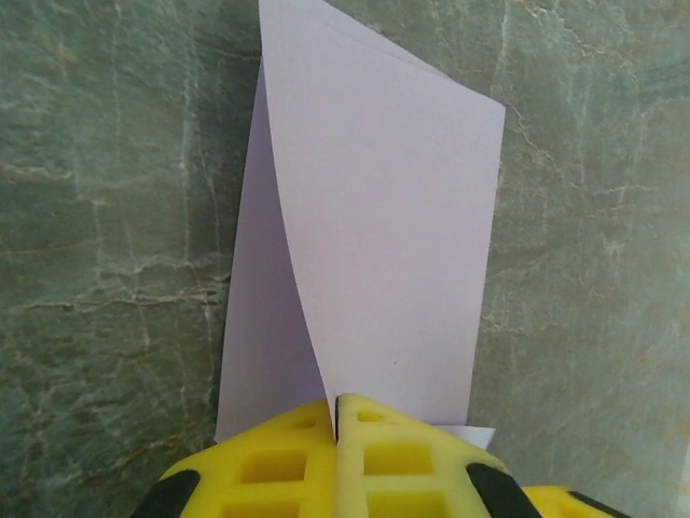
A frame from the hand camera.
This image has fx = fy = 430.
How far apart, point to point, are the spot at pixel (16,199) and the spot at pixel (49,208), in cm? Answer in JSON. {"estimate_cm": 0.4}
What is the depth value of the spot at pixel (383,435), in cm? Answer in JSON. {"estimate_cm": 7.2}
Estimate how far from the lens the spot at pixel (386,322) is. I need it in cm. Answer in JSON. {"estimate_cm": 11.9}
